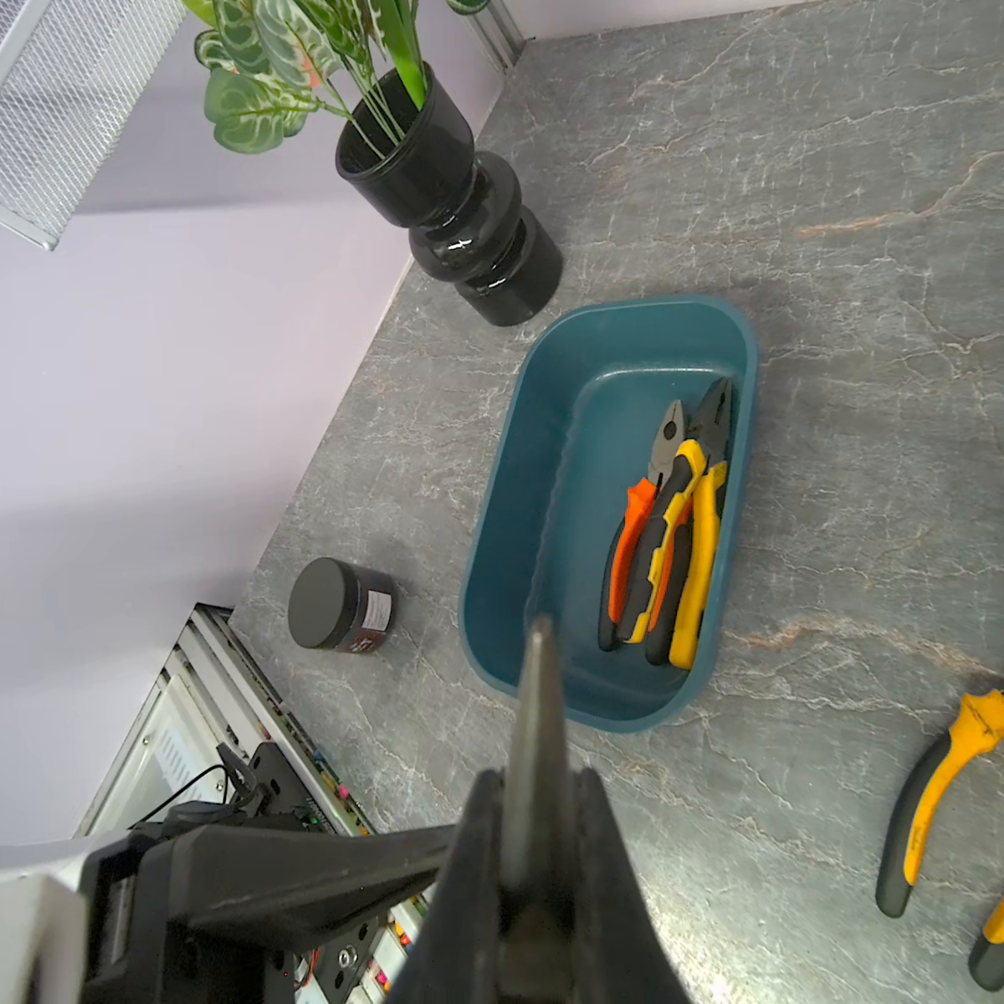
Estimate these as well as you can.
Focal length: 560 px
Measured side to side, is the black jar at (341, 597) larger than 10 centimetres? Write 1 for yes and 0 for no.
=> 0
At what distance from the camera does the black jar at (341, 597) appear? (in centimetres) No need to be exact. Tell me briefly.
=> I'd estimate 44 centimetres.
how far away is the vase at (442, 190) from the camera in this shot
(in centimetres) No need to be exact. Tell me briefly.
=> I'd say 40 centimetres.
